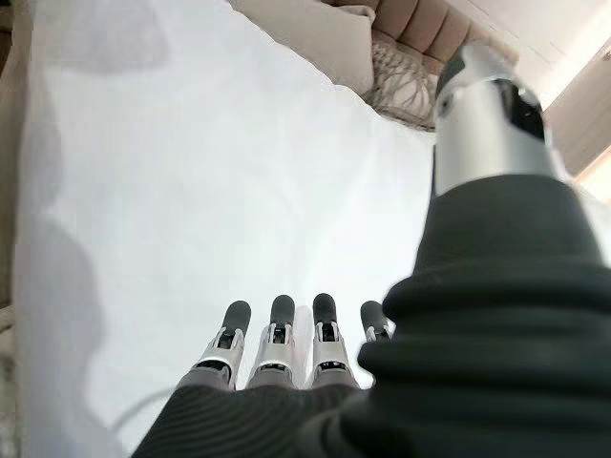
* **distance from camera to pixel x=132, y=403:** 0.19 m.
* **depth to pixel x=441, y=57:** 1.38 m.
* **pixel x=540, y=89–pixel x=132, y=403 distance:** 2.28 m.
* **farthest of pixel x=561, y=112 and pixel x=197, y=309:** Pixel x=561, y=112.
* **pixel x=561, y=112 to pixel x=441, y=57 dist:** 0.91 m.
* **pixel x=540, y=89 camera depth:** 1.67 m.
